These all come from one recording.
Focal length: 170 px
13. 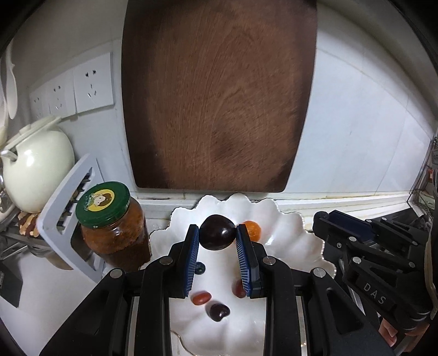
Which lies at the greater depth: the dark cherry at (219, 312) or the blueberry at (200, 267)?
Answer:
The more distant is the blueberry.
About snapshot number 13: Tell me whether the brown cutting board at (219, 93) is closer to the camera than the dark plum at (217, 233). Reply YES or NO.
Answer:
NO
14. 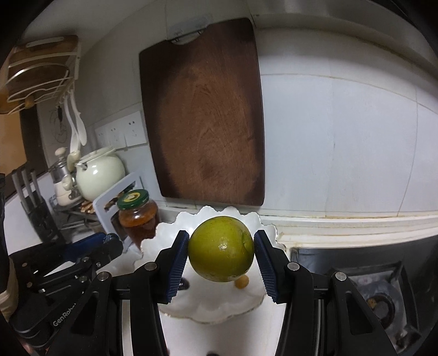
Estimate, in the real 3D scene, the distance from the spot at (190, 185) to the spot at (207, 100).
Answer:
Roughly 19.3 centimetres in a straight line.
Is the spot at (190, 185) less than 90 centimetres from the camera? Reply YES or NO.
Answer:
YES
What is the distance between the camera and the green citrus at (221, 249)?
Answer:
It's 10.0 centimetres away.
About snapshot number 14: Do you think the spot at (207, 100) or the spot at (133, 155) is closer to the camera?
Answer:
Looks like the spot at (207, 100).
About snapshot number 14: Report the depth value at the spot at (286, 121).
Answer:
28.8 centimetres from the camera.
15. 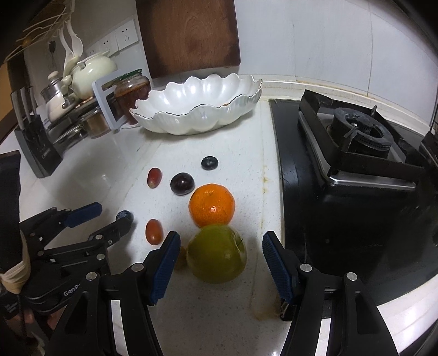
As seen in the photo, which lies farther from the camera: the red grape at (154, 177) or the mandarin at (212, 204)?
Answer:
Probably the red grape.
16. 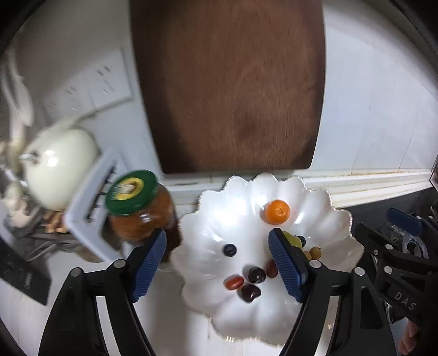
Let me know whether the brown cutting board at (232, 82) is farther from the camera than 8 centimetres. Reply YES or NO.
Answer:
YES
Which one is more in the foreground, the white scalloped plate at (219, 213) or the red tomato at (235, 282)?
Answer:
The red tomato is closest.
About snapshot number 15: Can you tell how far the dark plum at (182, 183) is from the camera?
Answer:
About 19.1 centimetres.
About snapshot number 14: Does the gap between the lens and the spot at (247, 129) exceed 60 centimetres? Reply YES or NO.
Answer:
NO
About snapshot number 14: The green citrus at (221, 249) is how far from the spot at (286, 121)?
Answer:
roughly 27.9 centimetres
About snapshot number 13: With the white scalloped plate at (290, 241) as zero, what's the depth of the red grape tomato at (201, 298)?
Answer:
Just about -7.8 centimetres.
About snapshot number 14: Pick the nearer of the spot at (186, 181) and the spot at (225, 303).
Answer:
Looks like the spot at (225, 303).
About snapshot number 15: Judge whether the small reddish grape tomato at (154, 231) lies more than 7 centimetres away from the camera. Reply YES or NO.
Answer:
YES
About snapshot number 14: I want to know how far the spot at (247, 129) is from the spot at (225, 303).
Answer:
It's about 31.2 centimetres.
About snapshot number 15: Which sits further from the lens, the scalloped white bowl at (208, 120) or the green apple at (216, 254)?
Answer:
The more distant is the scalloped white bowl.
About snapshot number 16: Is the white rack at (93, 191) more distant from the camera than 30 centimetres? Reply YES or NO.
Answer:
NO
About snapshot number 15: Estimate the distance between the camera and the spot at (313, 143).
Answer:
Close to 22.0 centimetres.
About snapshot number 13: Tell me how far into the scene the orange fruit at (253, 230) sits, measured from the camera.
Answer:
Roughly 28.4 centimetres from the viewpoint.
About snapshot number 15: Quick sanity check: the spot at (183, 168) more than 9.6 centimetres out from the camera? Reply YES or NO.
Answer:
YES
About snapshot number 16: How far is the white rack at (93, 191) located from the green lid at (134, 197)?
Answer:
It comes to 7.5 centimetres.
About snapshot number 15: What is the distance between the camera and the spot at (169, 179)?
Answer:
Approximately 23.0 centimetres.
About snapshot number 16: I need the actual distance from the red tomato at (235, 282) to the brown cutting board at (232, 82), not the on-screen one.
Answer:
Somewhere around 27.4 centimetres.
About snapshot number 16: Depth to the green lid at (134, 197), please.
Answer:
It's 18.8 centimetres away.
